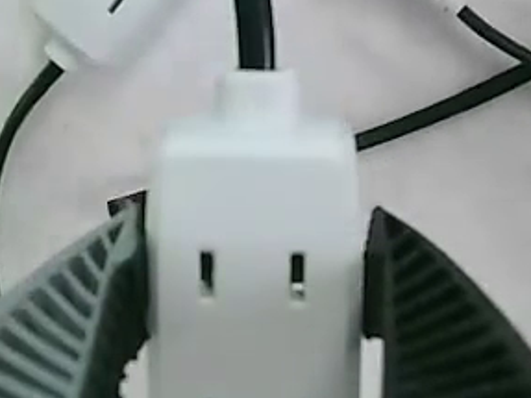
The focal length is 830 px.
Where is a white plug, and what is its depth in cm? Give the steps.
Location: (256, 236)
Endpoints: (150, 274), (361, 274)
Apparent size = 361 - 150 = 211 px
Physical size ≈ 3.0 cm
Distance from the camera = focal length × physical size / apparent size = 830 × 3.0 / 211 = 11.8 cm
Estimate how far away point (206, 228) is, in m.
0.117
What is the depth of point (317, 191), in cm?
11.6
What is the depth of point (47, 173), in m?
0.245
